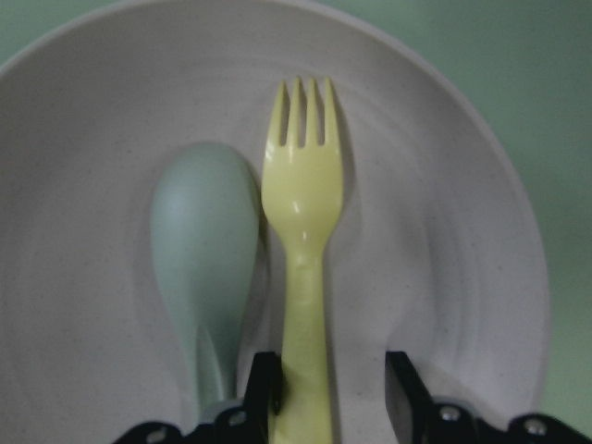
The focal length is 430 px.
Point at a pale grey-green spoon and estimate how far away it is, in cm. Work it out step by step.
Location: (203, 240)
Opposite edges: (155, 276), (252, 276)
Size in the image = 252 - 155 = 97 px
Physical size ≈ 3.3 cm
Depth = focal length · physical size / size in the image = 430 · 3.3 / 97 = 14.6 cm
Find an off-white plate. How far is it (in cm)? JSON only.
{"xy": [462, 232], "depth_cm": 15.0}
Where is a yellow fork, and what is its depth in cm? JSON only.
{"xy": [303, 184], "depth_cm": 14.3}
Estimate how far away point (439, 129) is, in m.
0.138
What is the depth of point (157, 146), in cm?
15.0
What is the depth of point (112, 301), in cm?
15.3
